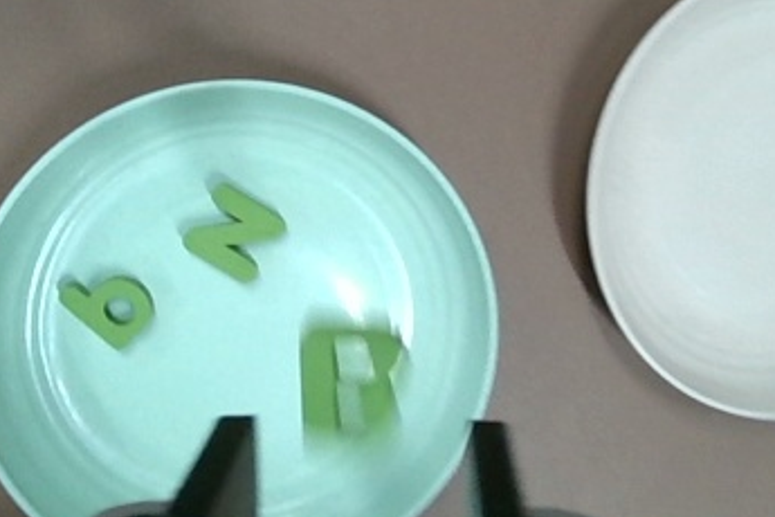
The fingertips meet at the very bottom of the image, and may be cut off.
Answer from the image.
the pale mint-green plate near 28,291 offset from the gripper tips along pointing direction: 5.9 inches.
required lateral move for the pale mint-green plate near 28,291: Left.
